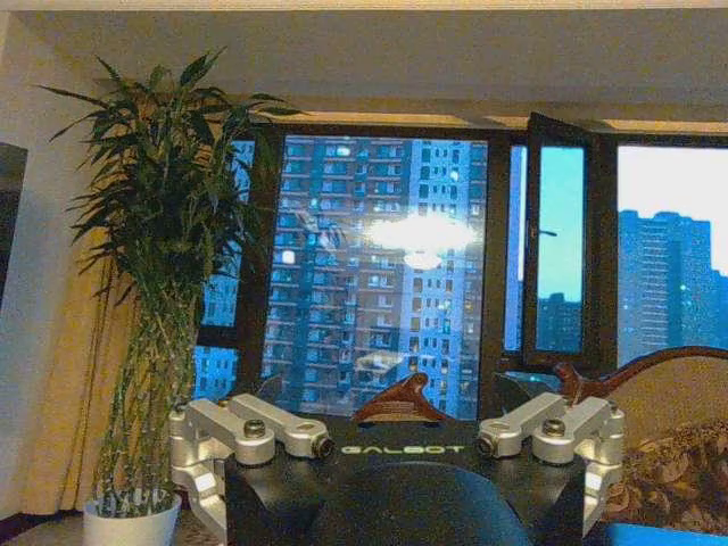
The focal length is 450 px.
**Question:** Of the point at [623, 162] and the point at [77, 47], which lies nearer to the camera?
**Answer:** point at [77, 47]

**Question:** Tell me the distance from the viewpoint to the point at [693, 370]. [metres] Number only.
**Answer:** 1.60

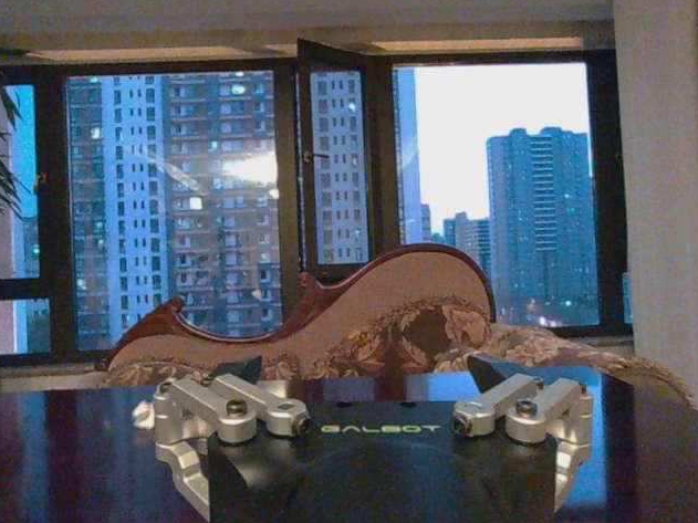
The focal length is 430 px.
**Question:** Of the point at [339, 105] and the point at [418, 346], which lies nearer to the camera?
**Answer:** point at [418, 346]

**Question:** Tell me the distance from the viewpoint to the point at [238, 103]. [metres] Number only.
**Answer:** 2.57

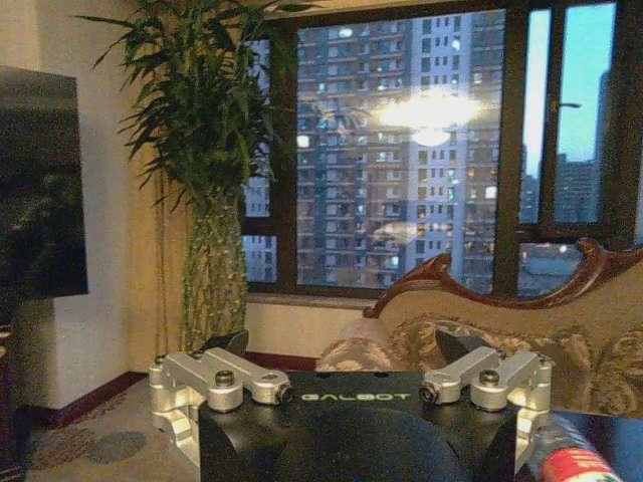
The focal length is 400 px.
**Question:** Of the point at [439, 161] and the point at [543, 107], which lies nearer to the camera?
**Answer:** point at [543, 107]

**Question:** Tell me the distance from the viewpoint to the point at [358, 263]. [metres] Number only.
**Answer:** 2.53

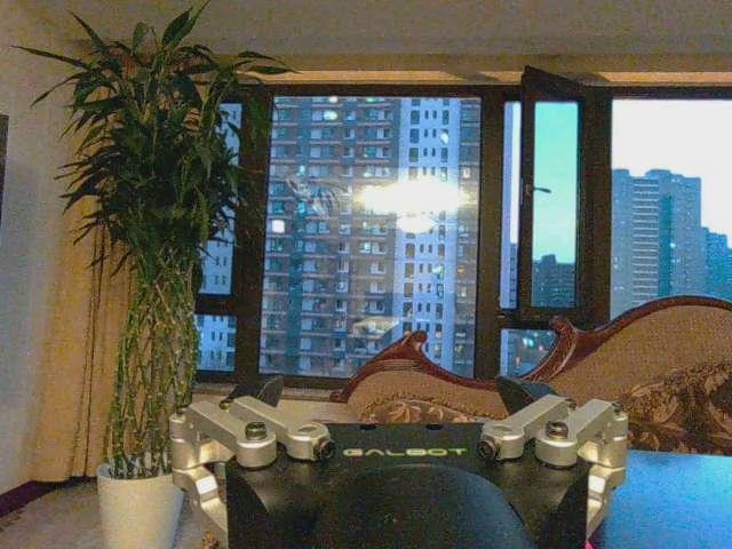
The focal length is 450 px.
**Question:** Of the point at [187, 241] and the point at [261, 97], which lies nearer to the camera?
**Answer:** point at [187, 241]

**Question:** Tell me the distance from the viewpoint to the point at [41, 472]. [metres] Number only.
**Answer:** 2.04

